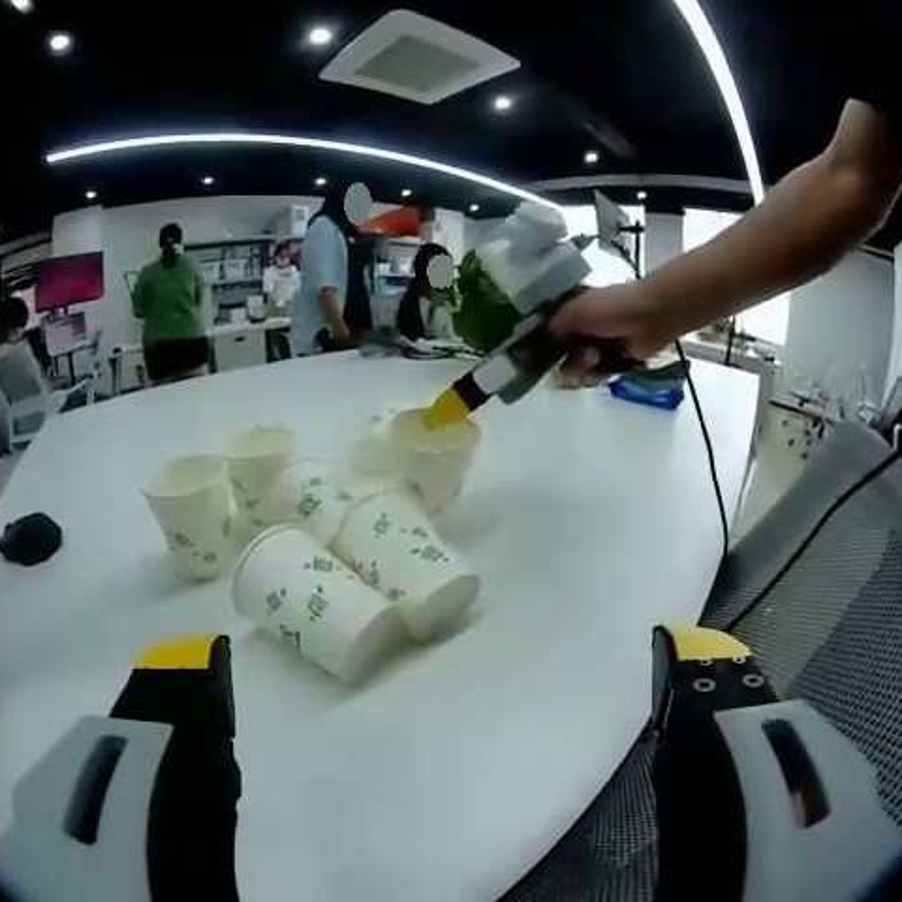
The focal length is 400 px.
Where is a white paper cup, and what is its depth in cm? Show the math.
Location: (386, 540)
Edge pixels: (354, 507), (458, 616)
Size in the image = sqrt((458 - 354)**2 + (616 - 507)**2) = 151 px
Physical size ~ 9.8 cm
Depth = focal length * physical size / size in the image = 400 * 9.8 / 151 = 26.0 cm
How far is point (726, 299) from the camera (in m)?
0.23
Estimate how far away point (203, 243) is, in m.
3.90
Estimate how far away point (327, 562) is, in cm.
21.4
